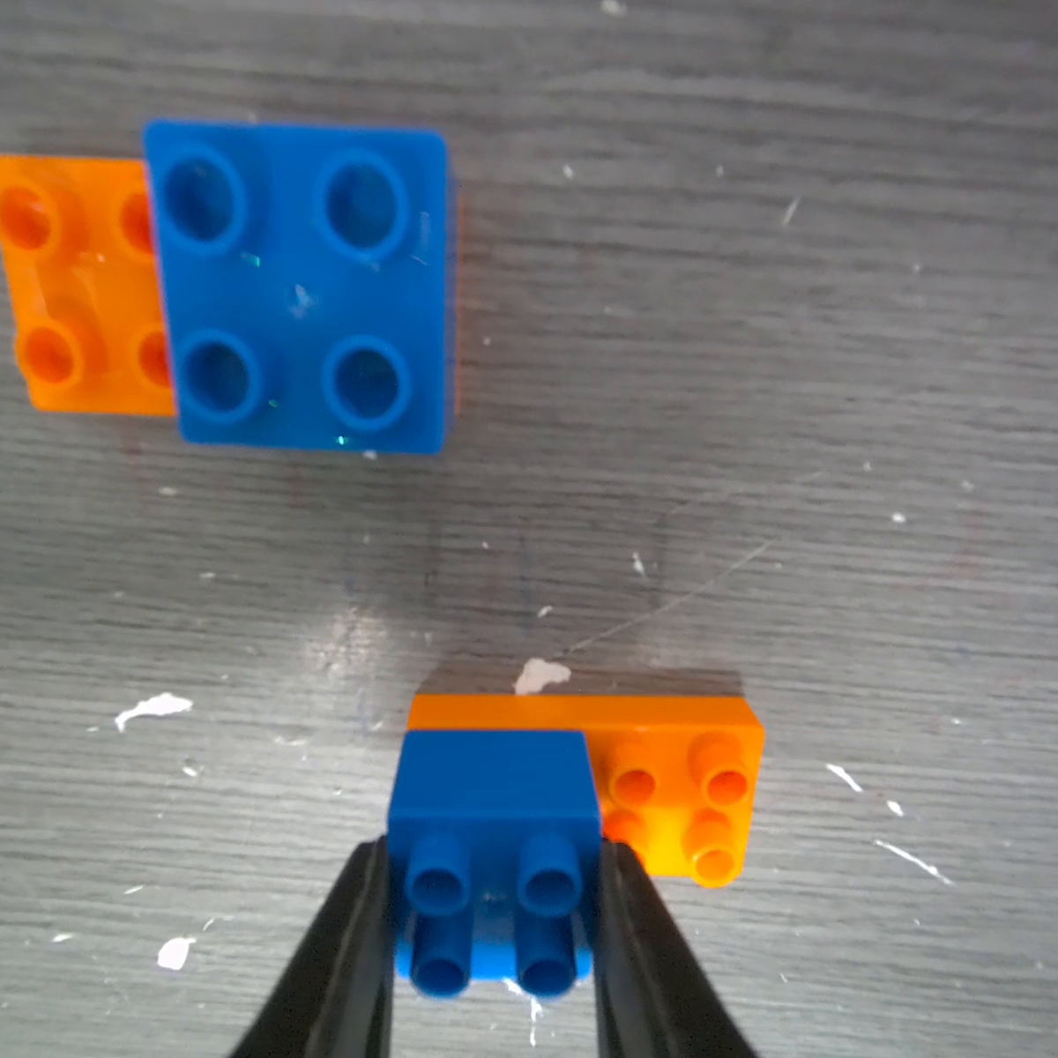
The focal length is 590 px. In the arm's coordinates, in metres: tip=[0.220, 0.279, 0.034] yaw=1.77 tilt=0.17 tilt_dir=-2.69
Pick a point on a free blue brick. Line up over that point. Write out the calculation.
Free blue brick: pixel (492, 802)
Spot straight below the gripper: (520, 869)
Error right in the image ≈ -0.004 m
Error up in the image ≈ 0.016 m
Image right, in the arm's axes = (cos(yaw), sin(yaw)) = (cos(1.77), sin(1.77)) = (-0.198, 0.980)
Image up, in the arm's axes = (-sin(yaw), cos(yaw)) = (-0.980, -0.198)
Move = error right × image right + error up × image up = -0.004 × (-0.198, 0.980) + 0.016 × (-0.980, -0.198) = (-0.015, -0.007) m
New position = tip + move = (0.220, 0.279) + (-0.015, -0.007) = (0.205, 0.272) m
Length of the move = √((-0.015)² + (-0.007)²) = 0.017 m
Lined up before moving (within 0.02 m)? 0.017 < 0.02, so yes
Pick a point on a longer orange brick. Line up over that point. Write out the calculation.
Longer orange brick: pixel (69, 207)
Spot straight below the gripper: (520, 869)
Error right in the image ≈ -0.060 m
Error up in the image ≈ 0.091 m
Image right, in the arm's axes = (cos(yaw), sin(yaw)) = (cos(1.77), sin(1.77)) = (-0.198, 0.980)
Image up, in the arm's axes = (-sin(yaw), cos(yaw)) = (-0.980, -0.198)
Move = error right × image right + error up × image up = -0.060 × (-0.198, 0.980) + 0.091 × (-0.980, -0.198) = (-0.077, -0.077) m
New position = tip + move = (0.220, 0.279) + (-0.077, -0.077) = (0.143, 0.202) m
Length of the move = √((-0.077)² + (-0.077)²) = 0.109 m
Lined up before moving (within 0.02 m)? 0.109 ≥ 0.02, so no
